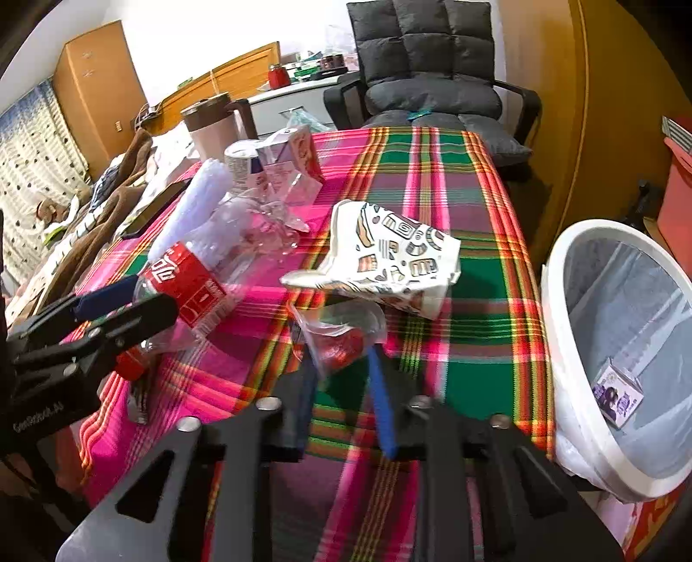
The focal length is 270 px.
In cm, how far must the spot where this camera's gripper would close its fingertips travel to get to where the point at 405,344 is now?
3.5

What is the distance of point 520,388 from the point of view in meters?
0.10

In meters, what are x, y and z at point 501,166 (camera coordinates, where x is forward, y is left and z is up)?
(0.435, -0.337, 0.249)

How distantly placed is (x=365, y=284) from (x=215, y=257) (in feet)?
0.45

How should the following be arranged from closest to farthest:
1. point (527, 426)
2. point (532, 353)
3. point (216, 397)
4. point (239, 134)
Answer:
point (527, 426)
point (532, 353)
point (216, 397)
point (239, 134)

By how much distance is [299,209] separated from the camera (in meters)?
0.25

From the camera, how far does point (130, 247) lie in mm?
305

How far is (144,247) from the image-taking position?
292 millimetres

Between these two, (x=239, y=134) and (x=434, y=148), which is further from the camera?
(x=239, y=134)

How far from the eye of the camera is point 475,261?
6.37 inches

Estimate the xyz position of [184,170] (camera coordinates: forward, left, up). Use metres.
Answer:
(0.740, 0.532, 0.399)

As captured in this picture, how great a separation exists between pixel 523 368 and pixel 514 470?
8.1cm

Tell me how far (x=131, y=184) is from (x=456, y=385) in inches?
59.11

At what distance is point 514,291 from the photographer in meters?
0.14

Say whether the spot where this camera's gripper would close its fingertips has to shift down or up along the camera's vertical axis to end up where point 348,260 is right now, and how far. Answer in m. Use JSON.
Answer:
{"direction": "up", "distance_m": 0.052}

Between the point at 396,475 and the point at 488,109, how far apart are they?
32.12 inches

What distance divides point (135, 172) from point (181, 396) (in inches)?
60.04

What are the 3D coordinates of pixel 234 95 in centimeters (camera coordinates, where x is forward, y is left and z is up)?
(111.2, 57.9, 105.7)

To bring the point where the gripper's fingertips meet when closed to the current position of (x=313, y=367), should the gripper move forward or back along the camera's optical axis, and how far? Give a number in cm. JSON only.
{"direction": "back", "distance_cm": 2.7}

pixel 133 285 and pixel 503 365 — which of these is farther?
pixel 133 285

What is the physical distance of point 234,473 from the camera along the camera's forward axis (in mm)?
48

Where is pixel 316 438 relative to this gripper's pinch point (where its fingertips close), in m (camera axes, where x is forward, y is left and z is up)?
(-0.018, 0.012, -0.035)

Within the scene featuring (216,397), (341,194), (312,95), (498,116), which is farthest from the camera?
(312,95)

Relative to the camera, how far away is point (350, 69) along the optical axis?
0.78 metres

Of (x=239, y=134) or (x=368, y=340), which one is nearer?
(x=368, y=340)

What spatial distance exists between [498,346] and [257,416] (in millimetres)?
120

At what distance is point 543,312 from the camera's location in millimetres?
127
